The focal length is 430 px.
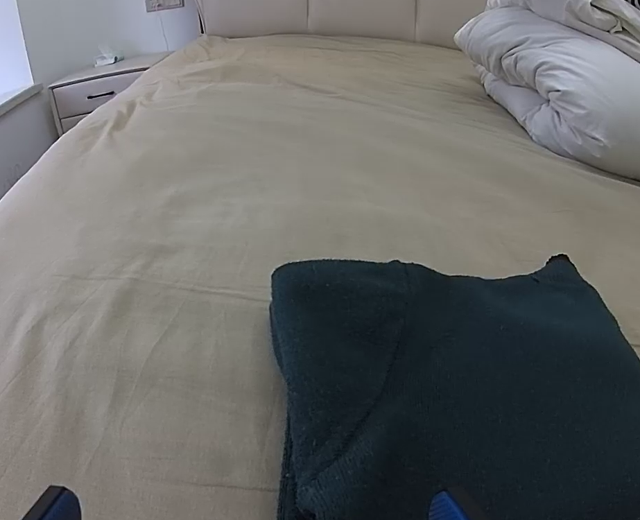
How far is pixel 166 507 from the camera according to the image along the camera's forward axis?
158 mm

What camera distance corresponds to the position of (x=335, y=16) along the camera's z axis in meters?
1.54

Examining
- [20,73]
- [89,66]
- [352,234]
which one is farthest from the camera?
[89,66]

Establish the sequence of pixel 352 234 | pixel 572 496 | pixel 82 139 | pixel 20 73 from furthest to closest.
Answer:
pixel 20 73 → pixel 82 139 → pixel 352 234 → pixel 572 496

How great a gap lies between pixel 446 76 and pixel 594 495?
1180mm

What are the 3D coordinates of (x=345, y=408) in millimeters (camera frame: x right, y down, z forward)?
(13, 67, 187)

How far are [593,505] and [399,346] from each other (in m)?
0.15

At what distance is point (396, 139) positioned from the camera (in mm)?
568

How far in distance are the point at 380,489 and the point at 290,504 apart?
0.132 ft

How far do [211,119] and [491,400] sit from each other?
21.11 inches

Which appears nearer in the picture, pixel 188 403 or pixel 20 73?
pixel 188 403

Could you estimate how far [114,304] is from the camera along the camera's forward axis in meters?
0.27

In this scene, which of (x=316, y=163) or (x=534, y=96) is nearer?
(x=316, y=163)

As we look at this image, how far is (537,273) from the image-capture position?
33.0 cm

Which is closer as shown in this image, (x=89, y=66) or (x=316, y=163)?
(x=316, y=163)

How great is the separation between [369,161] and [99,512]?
17.36 inches

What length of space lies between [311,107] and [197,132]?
20.5 centimetres

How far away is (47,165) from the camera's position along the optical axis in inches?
19.13

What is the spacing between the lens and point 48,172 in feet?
1.52

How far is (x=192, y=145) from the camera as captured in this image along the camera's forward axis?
50.7 cm

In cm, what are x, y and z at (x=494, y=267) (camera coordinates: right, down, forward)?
(14.7, 0.0, 33.7)

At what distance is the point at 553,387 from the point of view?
0.759 ft

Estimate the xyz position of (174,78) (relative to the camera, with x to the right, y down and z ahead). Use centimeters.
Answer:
(-30.7, -43.3, 87.5)
